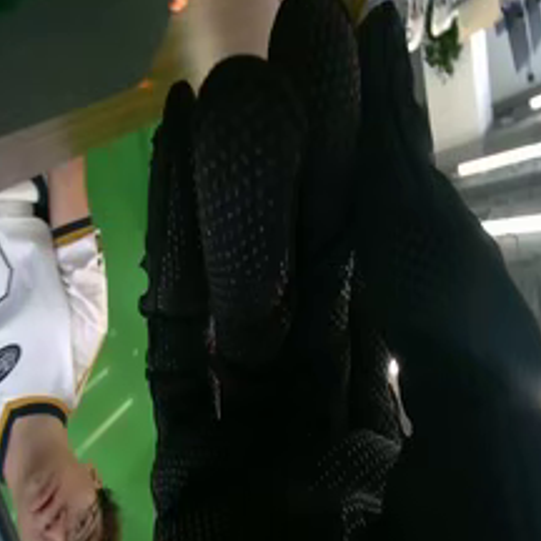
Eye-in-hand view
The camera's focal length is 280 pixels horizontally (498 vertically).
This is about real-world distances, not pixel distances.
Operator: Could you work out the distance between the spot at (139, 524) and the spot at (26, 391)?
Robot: It's about 22.5 inches.
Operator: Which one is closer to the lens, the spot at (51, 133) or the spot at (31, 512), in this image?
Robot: The spot at (51, 133), I think.
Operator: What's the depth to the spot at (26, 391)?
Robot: 26.1 inches.
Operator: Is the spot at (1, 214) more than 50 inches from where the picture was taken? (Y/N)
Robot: N.
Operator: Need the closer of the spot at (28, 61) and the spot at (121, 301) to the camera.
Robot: Looks like the spot at (28, 61).
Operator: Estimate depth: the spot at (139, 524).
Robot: The depth is 42.4 inches.
